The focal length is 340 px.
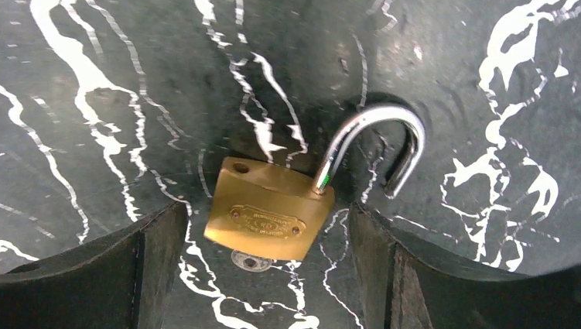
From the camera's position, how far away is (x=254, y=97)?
12.6 centimetres

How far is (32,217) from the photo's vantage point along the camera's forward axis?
0.161 m

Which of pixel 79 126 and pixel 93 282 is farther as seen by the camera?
pixel 79 126

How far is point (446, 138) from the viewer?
136mm

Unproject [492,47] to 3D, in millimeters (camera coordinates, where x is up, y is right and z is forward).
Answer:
(40, 69, 116)

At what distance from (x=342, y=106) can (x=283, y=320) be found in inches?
5.85

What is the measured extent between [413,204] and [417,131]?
0.039 metres

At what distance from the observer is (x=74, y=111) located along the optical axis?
0.129 metres

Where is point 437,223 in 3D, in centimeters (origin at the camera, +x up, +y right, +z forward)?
(-2.8, 7.1, 16.3)

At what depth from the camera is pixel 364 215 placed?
12.4 cm

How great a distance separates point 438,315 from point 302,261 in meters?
0.118

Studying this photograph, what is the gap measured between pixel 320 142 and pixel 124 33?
81 mm

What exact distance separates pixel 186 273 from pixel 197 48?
0.126m

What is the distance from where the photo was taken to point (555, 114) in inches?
5.13

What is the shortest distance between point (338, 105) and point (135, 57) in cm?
7.5

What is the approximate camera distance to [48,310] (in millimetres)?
59

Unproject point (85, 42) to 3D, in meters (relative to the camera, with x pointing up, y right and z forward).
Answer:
(0.042, -0.071, 0.115)

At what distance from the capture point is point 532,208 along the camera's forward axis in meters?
0.157

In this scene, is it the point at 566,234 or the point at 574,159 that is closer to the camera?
the point at 574,159

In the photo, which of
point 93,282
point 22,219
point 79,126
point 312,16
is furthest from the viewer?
point 22,219

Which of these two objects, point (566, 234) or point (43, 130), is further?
point (566, 234)

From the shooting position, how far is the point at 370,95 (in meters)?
0.126

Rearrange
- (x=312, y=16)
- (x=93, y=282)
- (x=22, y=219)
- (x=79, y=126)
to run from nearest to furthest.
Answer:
(x=93, y=282) → (x=312, y=16) → (x=79, y=126) → (x=22, y=219)
